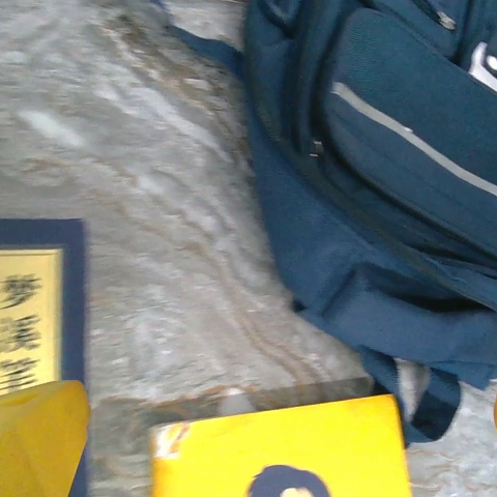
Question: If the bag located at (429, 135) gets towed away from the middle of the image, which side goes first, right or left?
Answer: right

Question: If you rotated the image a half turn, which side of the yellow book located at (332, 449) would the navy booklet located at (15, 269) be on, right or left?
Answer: right

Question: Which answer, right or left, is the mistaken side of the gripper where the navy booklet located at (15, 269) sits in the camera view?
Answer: right

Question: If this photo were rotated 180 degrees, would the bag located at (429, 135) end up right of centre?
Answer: no

